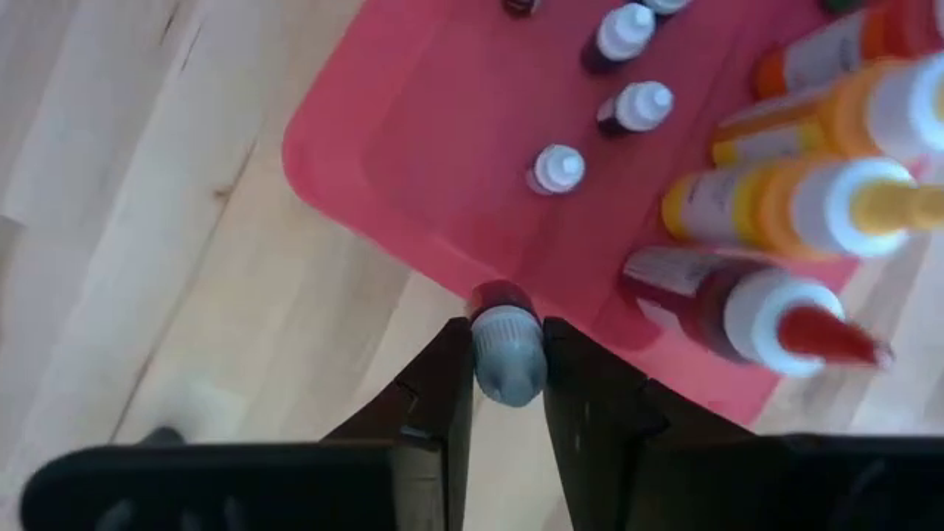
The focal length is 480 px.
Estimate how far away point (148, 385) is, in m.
0.22
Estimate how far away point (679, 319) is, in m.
0.17
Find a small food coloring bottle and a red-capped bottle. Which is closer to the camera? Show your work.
Small food coloring bottle: at (508, 354), depth ≈ 9.4 cm
Red-capped bottle: at (752, 313), depth ≈ 13.5 cm
Compare the depths: 9.4 < 13.5
Answer: small food coloring bottle
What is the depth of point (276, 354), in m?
0.22
